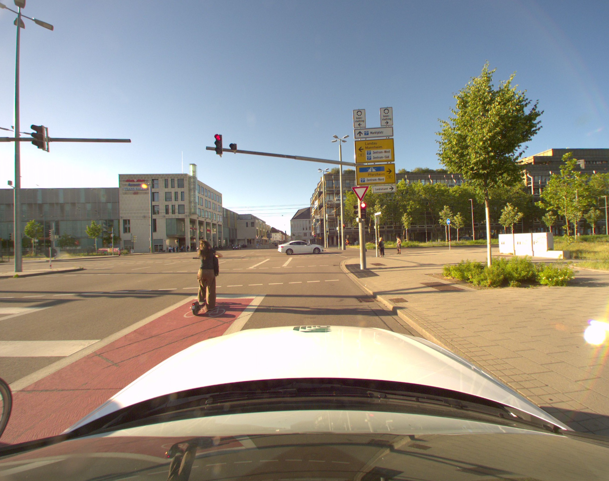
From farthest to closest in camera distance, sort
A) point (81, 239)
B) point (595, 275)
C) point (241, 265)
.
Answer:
point (81, 239) → point (241, 265) → point (595, 275)

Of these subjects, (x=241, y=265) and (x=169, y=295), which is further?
(x=241, y=265)

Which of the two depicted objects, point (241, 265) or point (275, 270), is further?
point (241, 265)

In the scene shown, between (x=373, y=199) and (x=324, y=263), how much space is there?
162 ft

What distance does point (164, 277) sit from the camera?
9.92 metres

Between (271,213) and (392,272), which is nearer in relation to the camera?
(392,272)

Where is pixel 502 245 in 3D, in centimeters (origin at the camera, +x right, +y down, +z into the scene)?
(1378, 47, 1622)

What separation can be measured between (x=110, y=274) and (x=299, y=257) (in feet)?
40.6

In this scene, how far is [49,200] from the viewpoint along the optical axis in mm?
59020

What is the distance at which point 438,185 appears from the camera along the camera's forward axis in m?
56.8

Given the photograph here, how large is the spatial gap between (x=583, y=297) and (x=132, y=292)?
445 inches

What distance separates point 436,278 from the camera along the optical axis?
25.3 ft

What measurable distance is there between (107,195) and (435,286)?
260 feet

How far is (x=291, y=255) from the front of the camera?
2313 cm

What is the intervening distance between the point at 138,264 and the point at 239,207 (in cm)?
1816

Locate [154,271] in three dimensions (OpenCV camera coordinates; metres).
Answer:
(-8.38, 1.72, 12.40)

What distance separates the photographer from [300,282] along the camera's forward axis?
817cm

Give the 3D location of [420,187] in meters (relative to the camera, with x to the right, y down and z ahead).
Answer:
(26.89, -12.30, 54.92)

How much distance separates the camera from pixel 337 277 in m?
9.07

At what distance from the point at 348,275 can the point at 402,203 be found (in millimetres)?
58661

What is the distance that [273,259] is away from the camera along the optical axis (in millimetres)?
18339

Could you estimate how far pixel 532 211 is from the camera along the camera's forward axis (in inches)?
2588

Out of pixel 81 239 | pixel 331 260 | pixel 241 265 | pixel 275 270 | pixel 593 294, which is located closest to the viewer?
pixel 593 294
